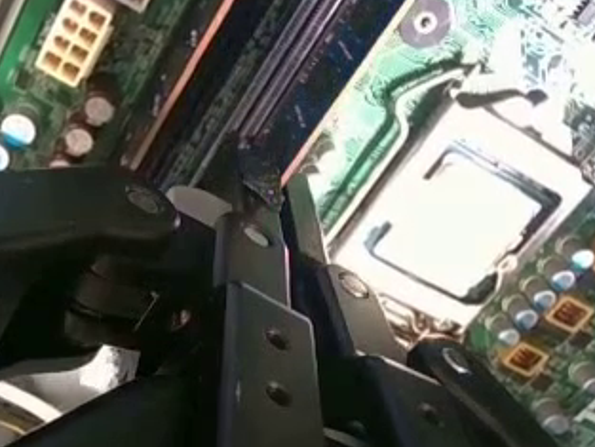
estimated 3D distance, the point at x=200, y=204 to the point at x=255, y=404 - 2 inches
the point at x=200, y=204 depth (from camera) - 5 inches
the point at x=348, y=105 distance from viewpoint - 7 inches
